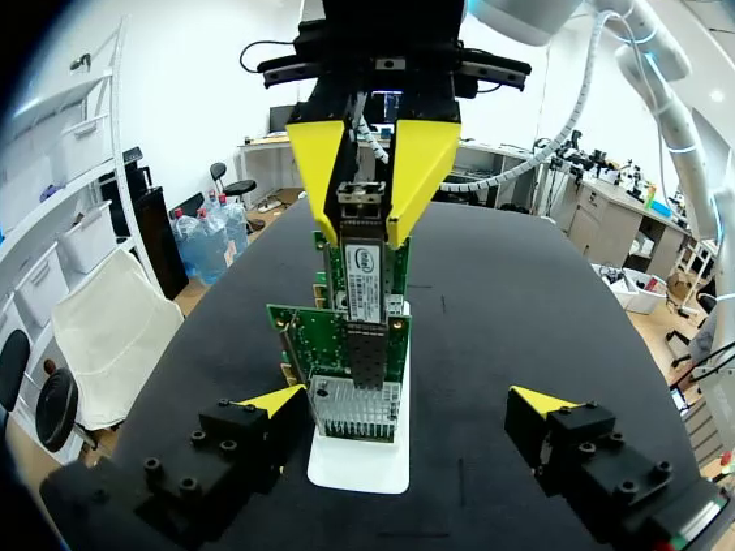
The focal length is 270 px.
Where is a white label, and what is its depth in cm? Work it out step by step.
Pixel: (362, 265)
Opposite edges: (347, 283), (379, 283)
Span in the image = 379 - 347 = 32 px
Real span ≈ 1.2 cm
Distance from the camera = focal length * real span / span in the image = 270 * 1.2 / 32 = 10.1 cm
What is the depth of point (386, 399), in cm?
15.3
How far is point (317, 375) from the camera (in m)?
0.14
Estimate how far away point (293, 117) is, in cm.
9.8
